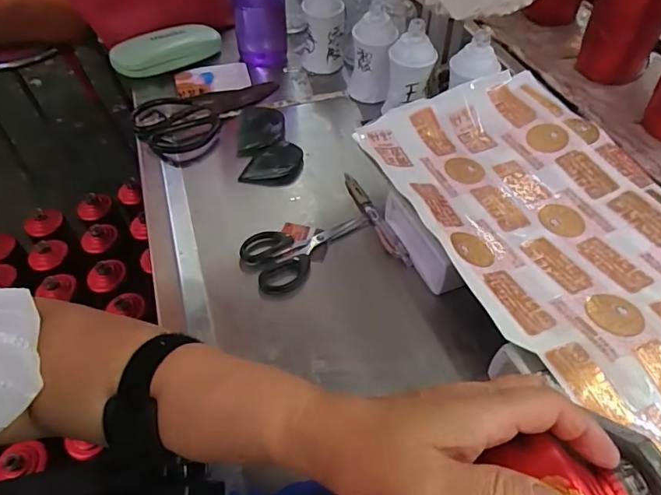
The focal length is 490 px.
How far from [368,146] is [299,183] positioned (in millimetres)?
99

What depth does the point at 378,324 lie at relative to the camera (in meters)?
0.47

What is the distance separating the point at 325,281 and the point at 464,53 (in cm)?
30.3

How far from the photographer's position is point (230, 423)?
0.25 metres

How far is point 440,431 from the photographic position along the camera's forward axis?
0.21m

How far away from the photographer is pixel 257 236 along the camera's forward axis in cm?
48.4

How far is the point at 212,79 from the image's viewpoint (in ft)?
2.15

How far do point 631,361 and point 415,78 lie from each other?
0.38 m

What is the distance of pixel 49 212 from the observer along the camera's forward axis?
1069 mm

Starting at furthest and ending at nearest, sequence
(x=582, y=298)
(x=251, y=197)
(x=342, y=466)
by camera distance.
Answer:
1. (x=251, y=197)
2. (x=582, y=298)
3. (x=342, y=466)

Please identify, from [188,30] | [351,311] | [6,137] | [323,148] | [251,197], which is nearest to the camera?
[351,311]

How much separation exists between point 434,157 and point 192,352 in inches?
12.66

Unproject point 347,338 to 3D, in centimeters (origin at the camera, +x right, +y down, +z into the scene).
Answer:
(1.7, 8.8, 47.2)

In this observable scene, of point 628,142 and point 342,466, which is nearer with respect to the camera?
point 342,466

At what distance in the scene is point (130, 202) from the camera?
1105 millimetres

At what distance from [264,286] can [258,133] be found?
224 mm

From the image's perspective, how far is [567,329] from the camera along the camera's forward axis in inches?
13.92

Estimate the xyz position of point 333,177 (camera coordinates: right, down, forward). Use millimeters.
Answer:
(3, -79, 554)

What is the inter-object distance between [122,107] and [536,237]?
1.61 metres

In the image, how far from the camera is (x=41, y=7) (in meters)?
1.20

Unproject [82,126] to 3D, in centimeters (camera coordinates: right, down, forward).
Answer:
(-85.1, -41.5, 167.4)

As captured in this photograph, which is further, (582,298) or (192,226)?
(192,226)

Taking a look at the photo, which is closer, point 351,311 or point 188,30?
point 351,311
